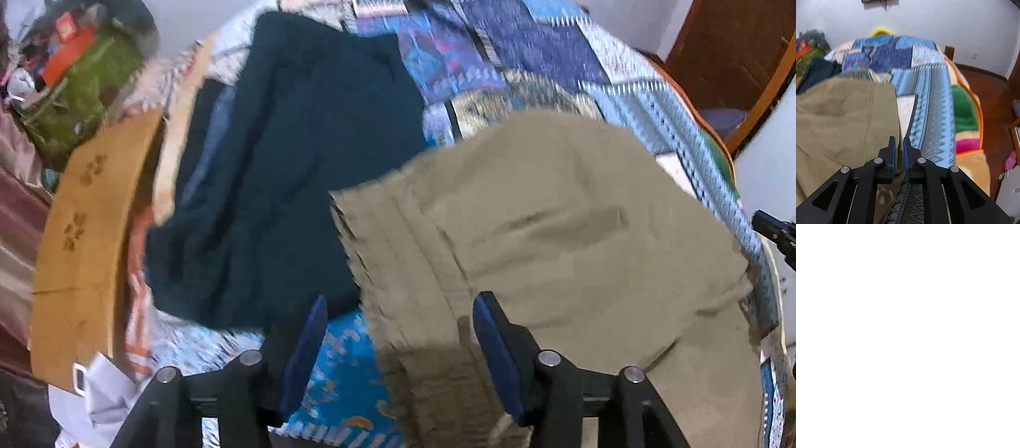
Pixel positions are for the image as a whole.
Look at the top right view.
From where the picture was taken, the bed @ (928,96) is about 24.5 cm away.
The spot at (943,150) lies at roughly 14.6 cm from the camera.
From the lens, the spot at (856,45) is about 50.8 cm away.
Of the spot at (933,176) and the spot at (823,80), the one in front from the camera's view is the spot at (933,176).
Checking the spot at (933,47) against the spot at (859,37), the one with less depth is the spot at (933,47).
